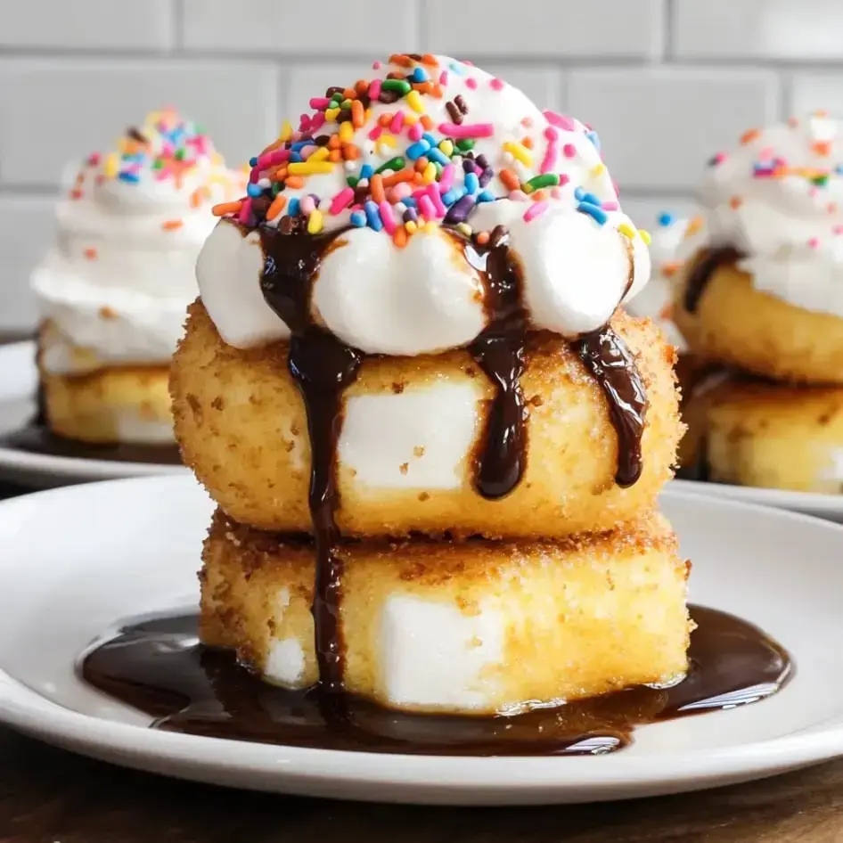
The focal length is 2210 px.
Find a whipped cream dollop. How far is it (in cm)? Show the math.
Location: (428, 216)
Endpoints: (207, 241), (617, 201)
Apparent size = sqrt((617 - 207)^2 + (241 - 201)^2) = 412 px
Real size ≈ 7.2 cm
Depth = focal length * real size / apparent size = 2210 * 7.2 / 412 = 38.6 cm
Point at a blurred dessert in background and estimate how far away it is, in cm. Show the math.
Location: (125, 281)
Endpoints: (82, 441), (170, 110)
Apparent size = sqrt((170 - 82)^2 + (441 - 110)^2) = 342 px
Real size ≈ 9.9 cm
Depth = focal length * real size / apparent size = 2210 * 9.9 / 342 = 64.0 cm
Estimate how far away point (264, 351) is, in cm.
39.2
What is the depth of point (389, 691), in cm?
38.1
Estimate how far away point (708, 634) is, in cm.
42.2
